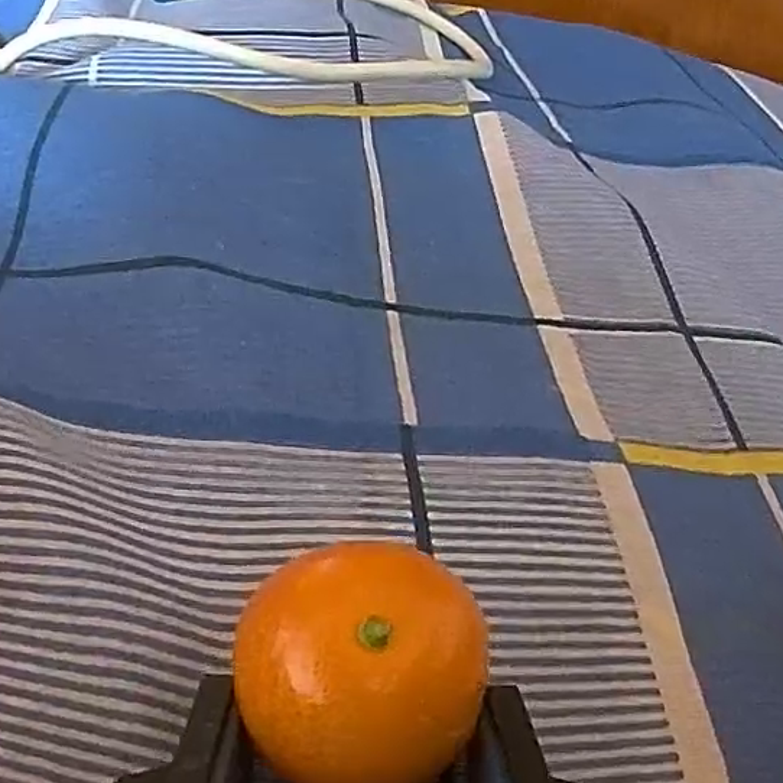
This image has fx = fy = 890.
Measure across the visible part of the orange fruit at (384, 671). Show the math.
True size ~ 3.1 cm
Edges: (233, 671), (487, 671)
Apparent size = 487 - 233 = 254 px
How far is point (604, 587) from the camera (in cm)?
15.2
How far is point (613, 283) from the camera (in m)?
0.230
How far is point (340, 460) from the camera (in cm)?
16.8
